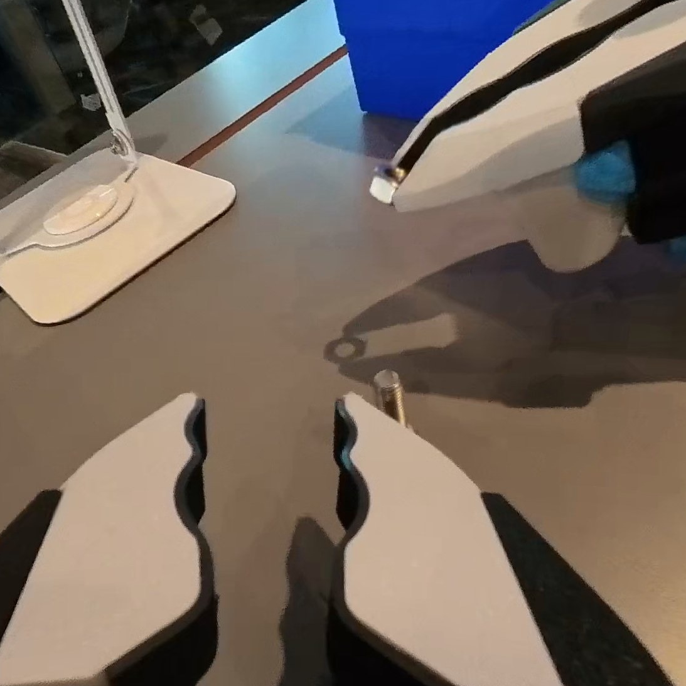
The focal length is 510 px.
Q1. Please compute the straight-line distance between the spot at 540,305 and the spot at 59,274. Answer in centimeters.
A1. 30.0 centimeters

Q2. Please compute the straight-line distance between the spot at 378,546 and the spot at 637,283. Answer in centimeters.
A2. 20.7 centimeters

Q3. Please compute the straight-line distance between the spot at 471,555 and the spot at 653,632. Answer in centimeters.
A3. 10.0 centimeters

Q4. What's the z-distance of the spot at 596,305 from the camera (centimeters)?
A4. 23.6 centimeters

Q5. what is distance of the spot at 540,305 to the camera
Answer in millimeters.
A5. 242 millimeters

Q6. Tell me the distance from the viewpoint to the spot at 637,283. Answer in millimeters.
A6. 242 millimeters

